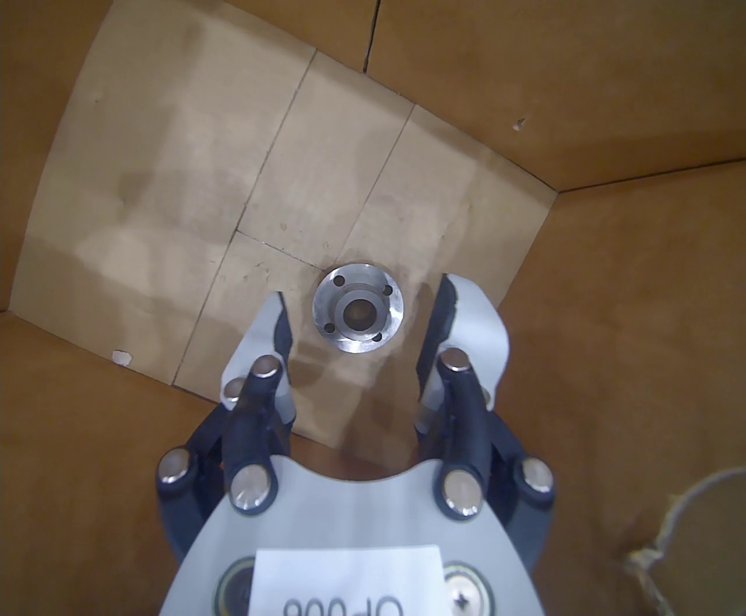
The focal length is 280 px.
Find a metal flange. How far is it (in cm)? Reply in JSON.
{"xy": [358, 317], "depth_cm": 17.4}
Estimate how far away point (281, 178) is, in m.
0.158
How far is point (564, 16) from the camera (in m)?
0.070
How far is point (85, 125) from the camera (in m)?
0.142
